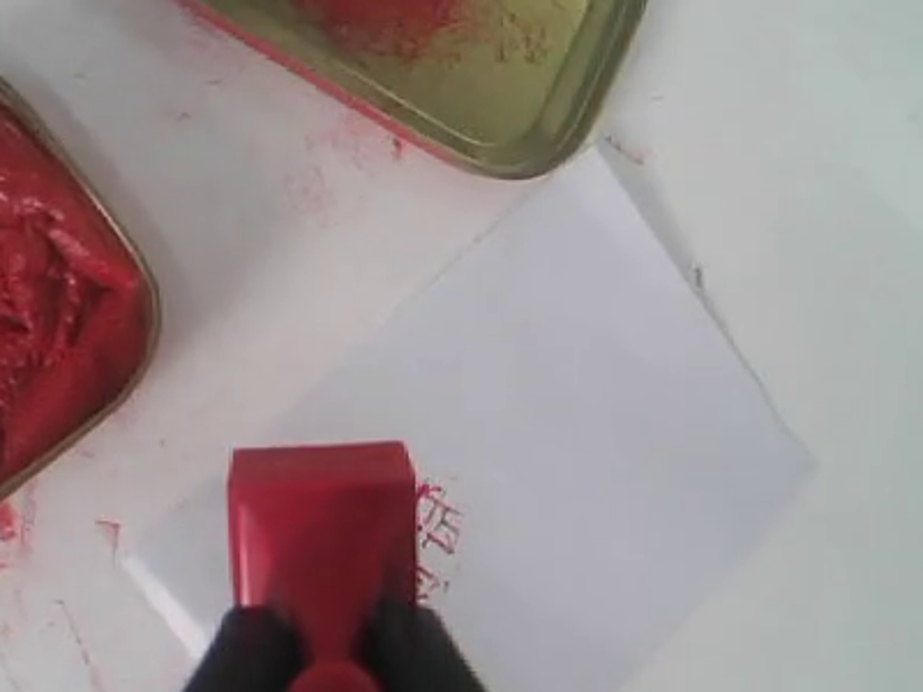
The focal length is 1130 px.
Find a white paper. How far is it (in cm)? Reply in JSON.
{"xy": [605, 460], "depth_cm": 28.4}
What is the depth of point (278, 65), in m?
0.265
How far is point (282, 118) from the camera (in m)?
0.264
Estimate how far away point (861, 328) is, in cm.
31.4
